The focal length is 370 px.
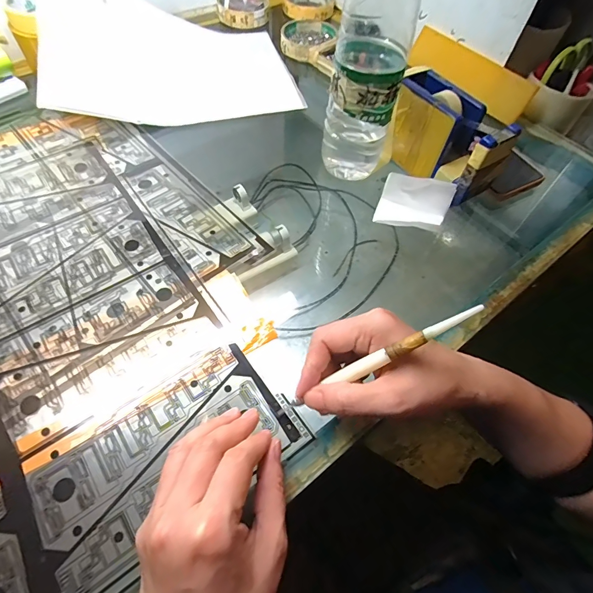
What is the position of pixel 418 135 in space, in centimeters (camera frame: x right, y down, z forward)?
(12.8, -16.8, 38.2)

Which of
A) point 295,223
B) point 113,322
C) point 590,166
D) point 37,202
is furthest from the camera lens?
point 295,223

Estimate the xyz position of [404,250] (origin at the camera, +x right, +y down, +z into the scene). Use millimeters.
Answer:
(168, -71, 573)

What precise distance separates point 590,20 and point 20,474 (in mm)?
779

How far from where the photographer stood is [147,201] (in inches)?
14.61

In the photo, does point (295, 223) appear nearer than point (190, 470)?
No

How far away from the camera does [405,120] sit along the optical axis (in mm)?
388

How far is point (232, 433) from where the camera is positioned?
0.228 meters

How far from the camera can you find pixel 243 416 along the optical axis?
0.248 metres

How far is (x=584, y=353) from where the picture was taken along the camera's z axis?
4.378ft

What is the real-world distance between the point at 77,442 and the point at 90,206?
23.0 centimetres

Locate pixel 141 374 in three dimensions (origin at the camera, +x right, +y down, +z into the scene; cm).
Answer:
(-11.7, 5.8, 27.5)

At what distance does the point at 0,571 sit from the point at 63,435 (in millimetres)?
76

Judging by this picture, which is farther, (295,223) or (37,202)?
(295,223)

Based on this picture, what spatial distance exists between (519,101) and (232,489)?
1.806 ft

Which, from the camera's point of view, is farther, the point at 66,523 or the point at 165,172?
the point at 165,172

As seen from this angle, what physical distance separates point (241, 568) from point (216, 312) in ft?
0.582

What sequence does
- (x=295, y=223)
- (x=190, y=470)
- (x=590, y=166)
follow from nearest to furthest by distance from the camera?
(x=190, y=470) → (x=590, y=166) → (x=295, y=223)

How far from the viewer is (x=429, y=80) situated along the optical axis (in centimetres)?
38.0

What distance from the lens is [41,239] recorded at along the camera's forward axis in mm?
340

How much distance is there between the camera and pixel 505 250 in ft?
1.929

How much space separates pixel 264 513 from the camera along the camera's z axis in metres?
0.212

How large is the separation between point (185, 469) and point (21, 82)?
539mm
